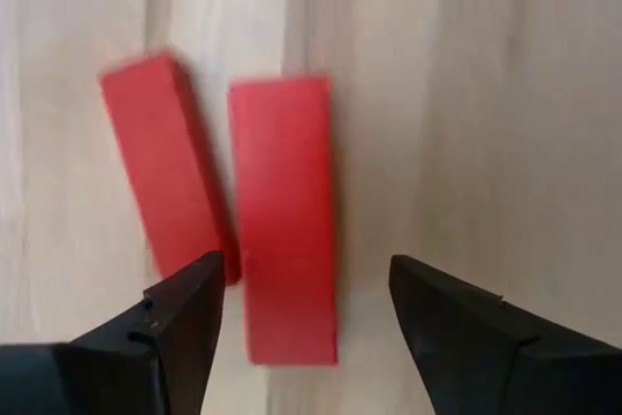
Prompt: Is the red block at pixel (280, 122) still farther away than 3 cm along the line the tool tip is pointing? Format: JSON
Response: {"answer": false}

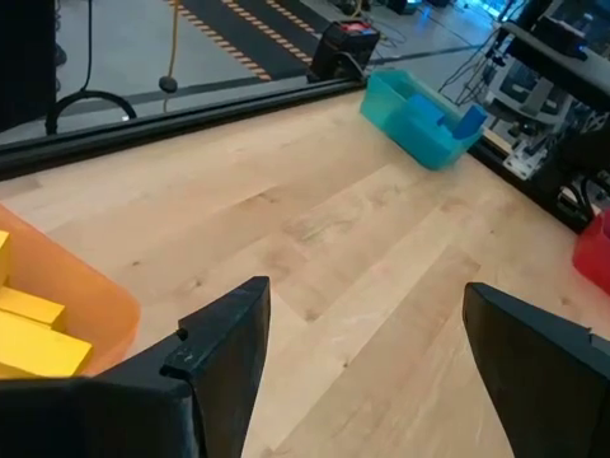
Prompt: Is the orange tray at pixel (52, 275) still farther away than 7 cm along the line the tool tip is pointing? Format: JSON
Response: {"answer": true}

